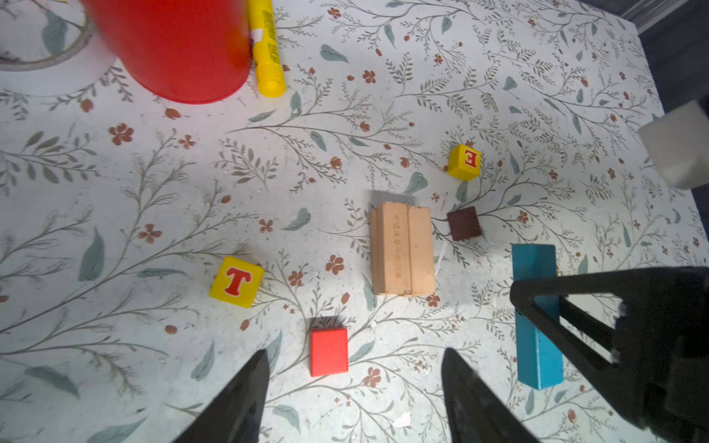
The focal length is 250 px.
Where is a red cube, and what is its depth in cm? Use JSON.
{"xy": [329, 351], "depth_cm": 19.6}
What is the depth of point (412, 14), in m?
0.32
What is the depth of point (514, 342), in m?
0.27
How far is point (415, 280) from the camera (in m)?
0.21
